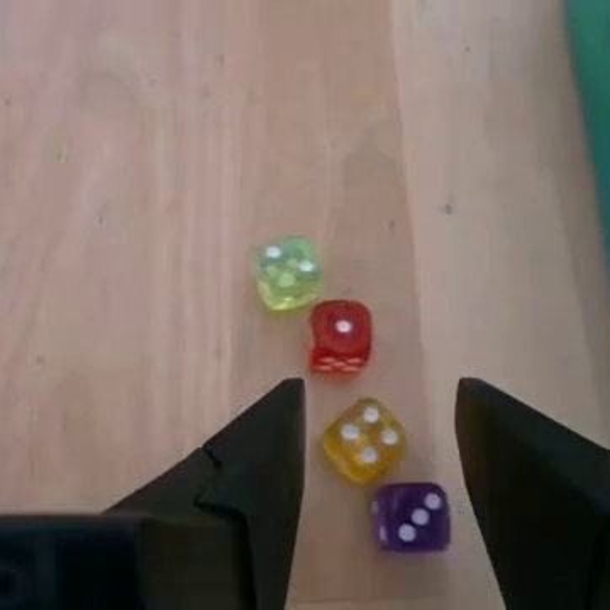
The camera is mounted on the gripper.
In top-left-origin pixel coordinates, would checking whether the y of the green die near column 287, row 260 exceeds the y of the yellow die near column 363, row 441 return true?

No.

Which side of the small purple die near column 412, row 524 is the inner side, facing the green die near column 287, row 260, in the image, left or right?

Left.

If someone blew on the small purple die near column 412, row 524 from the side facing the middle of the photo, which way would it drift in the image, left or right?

Right.

